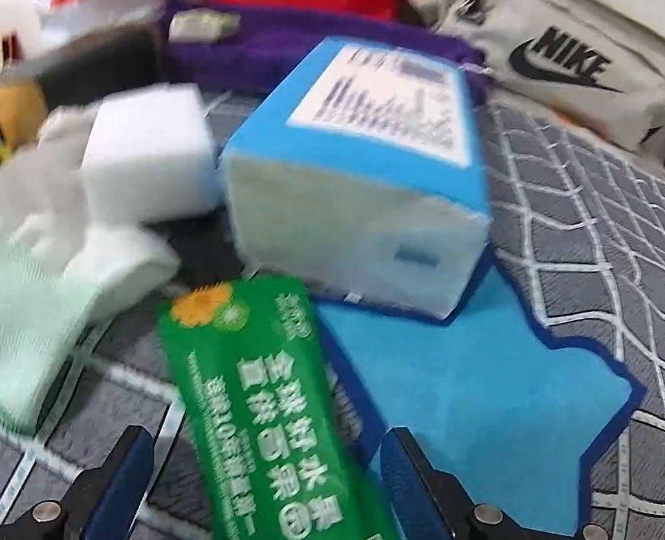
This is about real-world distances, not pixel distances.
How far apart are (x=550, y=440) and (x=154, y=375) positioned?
140 millimetres

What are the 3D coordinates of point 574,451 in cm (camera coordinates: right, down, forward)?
(9.1, 6.0, 11.4)

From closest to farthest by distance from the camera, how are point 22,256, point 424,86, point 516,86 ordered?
point 22,256 → point 424,86 → point 516,86

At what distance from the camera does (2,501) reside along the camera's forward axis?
7.9 centimetres

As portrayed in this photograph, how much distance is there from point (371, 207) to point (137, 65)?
233mm

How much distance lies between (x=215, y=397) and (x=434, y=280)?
0.084 metres

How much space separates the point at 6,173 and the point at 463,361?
197 mm

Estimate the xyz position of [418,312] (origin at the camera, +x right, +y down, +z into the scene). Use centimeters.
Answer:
(3.4, 1.5, 15.2)

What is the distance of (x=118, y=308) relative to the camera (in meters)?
0.128

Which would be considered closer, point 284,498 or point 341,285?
point 284,498

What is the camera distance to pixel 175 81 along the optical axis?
27.9cm

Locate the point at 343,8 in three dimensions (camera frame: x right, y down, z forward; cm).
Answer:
(2.6, -30.4, 39.0)

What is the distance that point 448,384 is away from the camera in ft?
0.430

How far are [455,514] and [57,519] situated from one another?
8.2 cm

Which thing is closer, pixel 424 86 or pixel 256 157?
pixel 256 157

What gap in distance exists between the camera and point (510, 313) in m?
0.158

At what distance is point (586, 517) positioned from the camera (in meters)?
0.099

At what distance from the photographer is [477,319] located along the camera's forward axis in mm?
154

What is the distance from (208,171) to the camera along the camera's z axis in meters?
0.137

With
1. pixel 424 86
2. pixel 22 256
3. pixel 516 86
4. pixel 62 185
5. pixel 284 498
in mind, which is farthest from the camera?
pixel 516 86

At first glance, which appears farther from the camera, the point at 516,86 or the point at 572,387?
the point at 516,86

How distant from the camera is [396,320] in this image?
14.7 cm

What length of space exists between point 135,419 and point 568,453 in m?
0.150
